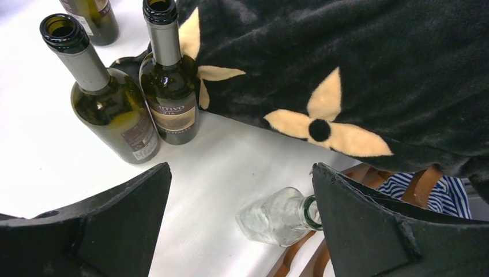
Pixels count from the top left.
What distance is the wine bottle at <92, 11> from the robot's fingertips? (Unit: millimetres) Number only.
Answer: 448
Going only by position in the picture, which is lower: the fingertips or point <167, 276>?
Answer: point <167, 276>
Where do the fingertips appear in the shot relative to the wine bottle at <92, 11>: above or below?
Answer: below
